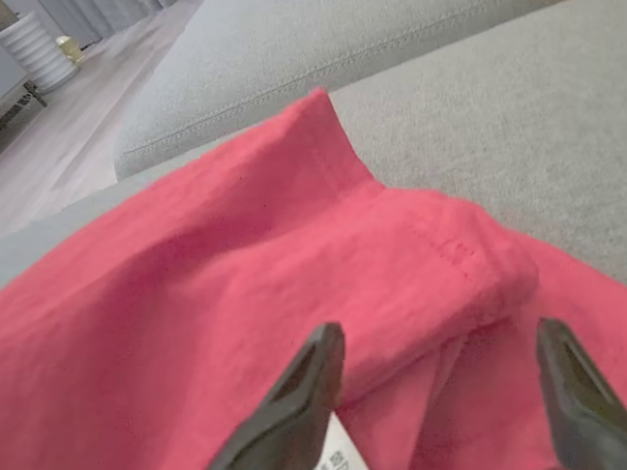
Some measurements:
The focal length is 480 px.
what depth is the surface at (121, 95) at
2.452 metres
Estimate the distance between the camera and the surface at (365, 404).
0.111 metres
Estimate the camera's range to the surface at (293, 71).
0.532 metres
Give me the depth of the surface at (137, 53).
2.983 metres
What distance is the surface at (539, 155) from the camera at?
0.177 metres
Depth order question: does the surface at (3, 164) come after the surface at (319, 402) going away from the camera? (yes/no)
yes
